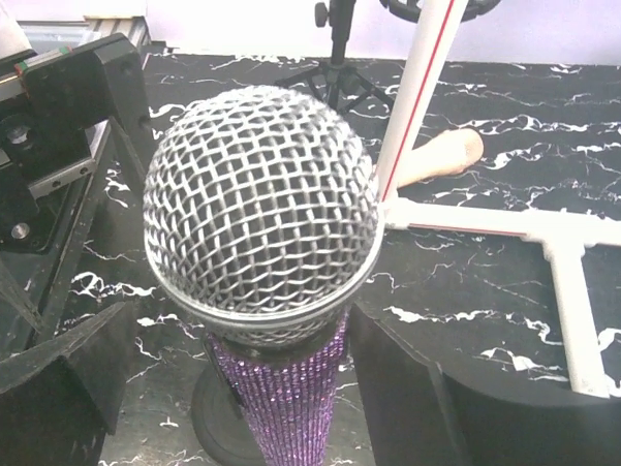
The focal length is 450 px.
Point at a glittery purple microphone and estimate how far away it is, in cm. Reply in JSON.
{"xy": [264, 222], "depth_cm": 7.9}
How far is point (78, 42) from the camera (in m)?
0.680
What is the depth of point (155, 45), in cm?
68.1
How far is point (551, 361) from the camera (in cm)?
40.8
